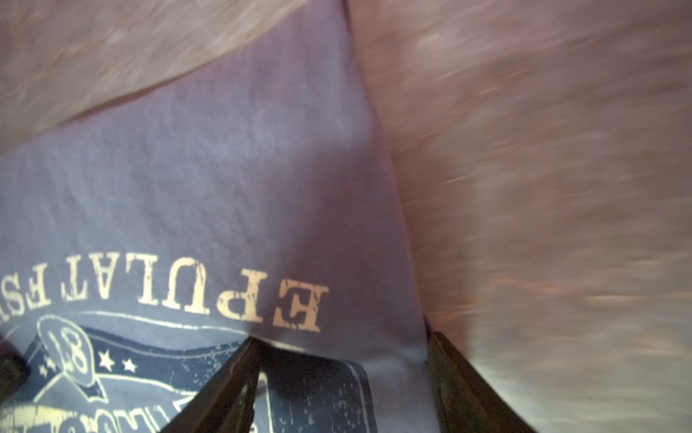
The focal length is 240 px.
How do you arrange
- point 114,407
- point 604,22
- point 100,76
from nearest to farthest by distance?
point 604,22, point 114,407, point 100,76

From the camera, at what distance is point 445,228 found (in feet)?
0.331

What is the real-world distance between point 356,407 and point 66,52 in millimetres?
239

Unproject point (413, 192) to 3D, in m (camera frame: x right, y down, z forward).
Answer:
(0.031, -0.007, 0.103)

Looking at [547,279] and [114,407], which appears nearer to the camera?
[547,279]

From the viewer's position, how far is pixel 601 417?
0.090 m

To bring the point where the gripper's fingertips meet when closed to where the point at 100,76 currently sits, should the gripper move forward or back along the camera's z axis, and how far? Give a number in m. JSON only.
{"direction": "forward", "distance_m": 0.041}

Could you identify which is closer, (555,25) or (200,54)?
(555,25)

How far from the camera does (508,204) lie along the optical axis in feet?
0.314

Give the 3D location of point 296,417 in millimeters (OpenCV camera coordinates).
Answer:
(-19, 84, 105)

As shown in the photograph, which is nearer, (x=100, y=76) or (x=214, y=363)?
(x=214, y=363)

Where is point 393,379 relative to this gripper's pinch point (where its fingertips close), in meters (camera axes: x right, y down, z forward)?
(0.023, 0.015, 0.005)

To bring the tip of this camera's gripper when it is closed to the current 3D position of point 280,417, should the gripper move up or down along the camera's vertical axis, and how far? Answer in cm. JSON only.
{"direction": "down", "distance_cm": 3.4}

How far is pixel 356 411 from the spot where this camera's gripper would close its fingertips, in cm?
3.0

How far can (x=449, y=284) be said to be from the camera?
101mm

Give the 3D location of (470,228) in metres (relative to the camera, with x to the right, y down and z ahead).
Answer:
(0.052, 0.007, 0.099)

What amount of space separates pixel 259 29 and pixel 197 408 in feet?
0.441

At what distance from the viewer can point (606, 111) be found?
88 millimetres

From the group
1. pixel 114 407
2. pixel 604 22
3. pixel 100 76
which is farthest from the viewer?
pixel 100 76

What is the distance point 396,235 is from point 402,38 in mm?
78

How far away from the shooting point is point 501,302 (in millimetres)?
97

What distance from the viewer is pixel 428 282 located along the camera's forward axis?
0.103m

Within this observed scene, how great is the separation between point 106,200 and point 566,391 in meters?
0.198

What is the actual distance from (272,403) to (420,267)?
8.5 cm

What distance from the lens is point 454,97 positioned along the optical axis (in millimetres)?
99

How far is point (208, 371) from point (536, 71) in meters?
0.179

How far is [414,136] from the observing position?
102 mm
